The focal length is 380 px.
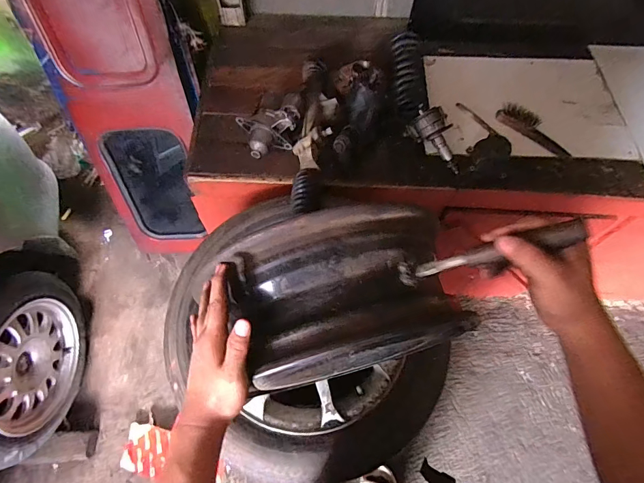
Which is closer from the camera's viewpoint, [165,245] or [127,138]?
[127,138]

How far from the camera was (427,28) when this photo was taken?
1.111 metres

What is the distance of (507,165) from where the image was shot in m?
0.864

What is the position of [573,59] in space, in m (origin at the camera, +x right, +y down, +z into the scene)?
(0.714, -0.519, 1.087)

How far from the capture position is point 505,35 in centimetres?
110.6

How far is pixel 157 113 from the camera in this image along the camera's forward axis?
109.2cm

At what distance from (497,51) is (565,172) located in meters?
0.472

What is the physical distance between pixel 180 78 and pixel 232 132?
227mm

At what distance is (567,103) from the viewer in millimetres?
1027

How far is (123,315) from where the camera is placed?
1.516 metres

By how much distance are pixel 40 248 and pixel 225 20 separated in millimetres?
918

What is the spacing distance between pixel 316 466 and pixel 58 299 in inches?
42.73

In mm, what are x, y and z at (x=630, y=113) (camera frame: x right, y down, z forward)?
(811, -336, 1004)

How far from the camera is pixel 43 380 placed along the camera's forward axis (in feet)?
4.040

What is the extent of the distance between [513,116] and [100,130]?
3.768ft

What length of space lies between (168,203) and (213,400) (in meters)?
1.150

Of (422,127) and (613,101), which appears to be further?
(613,101)

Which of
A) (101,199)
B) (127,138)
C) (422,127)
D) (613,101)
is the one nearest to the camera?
(422,127)

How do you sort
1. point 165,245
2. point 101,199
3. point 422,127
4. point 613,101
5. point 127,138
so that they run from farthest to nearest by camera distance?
point 101,199 → point 165,245 → point 127,138 → point 613,101 → point 422,127

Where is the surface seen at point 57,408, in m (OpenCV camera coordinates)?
(-0.881, 0.558, 1.275)

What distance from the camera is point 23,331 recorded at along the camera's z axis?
1164 millimetres

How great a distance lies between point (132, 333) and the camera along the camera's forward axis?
4.910 ft

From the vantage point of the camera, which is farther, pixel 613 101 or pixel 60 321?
pixel 60 321
